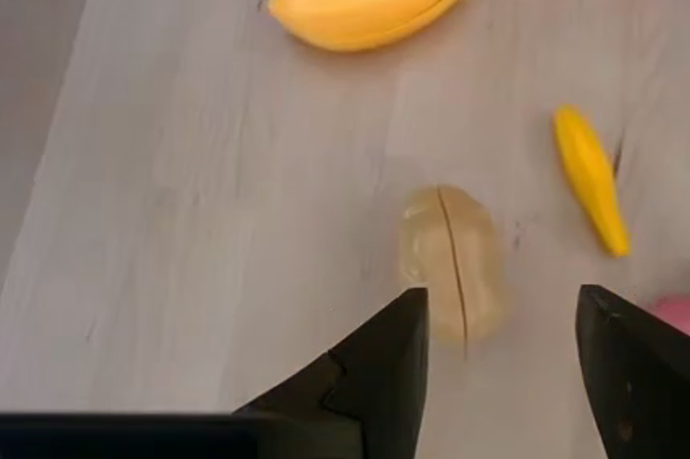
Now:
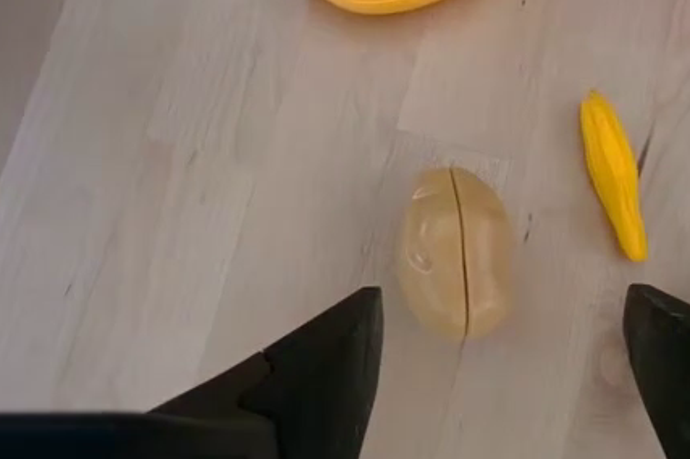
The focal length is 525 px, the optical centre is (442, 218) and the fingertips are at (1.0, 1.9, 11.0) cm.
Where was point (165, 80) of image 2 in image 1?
[165, 132]
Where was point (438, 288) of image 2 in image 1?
[435, 299]
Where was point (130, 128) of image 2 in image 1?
[135, 180]
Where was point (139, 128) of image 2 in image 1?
[145, 179]
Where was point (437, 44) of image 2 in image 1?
[414, 73]
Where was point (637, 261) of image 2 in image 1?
[621, 256]
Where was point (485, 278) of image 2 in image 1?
[478, 286]
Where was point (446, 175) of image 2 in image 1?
[434, 193]
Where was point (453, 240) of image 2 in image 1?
[445, 252]
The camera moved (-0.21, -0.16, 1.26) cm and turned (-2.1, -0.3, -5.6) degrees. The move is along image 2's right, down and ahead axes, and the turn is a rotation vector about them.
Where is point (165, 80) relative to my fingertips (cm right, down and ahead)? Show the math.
Same point in image 1: (165, 132)
Lens distortion: small
Corrected for the turn = (165, 132) rotated by (2.1, 0.3, 5.6) degrees = (177, 86)
Shift in x = 177 - 165 = 12 px
Pixels from centre = 177 - 442 = -265 px
Depth = (focal length * move right - pixels from centre * move ahead) / shift = (525 * (-0.21) - (-265) * 1.26) / 12 = (-110.25 - (-333.9)) / 12 = 223.65 / 12 = 18.6 cm
Right of the camera ~ -9.9 cm
Down from the camera ~ -5.0 cm
Offset = (right, down, depth) - fingertips = (-9.9, -5.0, 18.6) - (1.0, 1.9, 11.0) = (-10.9, -6.9, 7.6) cm
Between the fingers? no
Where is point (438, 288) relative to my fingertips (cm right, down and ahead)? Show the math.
Same point in image 1: (435, 299)
Lens distortion: small
Corrected for the turn = (435, 299) rotated by (2.1, 0.3, 5.6) degrees = (431, 278)
Shift in y = 278 - 288 = -10 px
Pixels from centre = 278 - 218 = 60 px
Depth = (focal length * move down - pixels from centre * move ahead) / shift = (525 * (-0.16) - 60 * 1.26) / (-10) = (-84 - 75.6) / (-10) = -159.6 / (-10) = 16.0 cm
Right of the camera = (x - centre x) * depth / focal length = (438 - 442) * 16.0 / 525 = -0.1 cm
Down from the camera = (y - centre y) * depth / focal length = (288 - 218) * 16.0 / 525 = 2.1 cm
Offset = (right, down, depth) - fingertips = (-0.1, 2.1, 16.0) - (1.0, 1.9, 11.0) = (-1.1, 0.2, 5.0) cm
Between the fingers? no
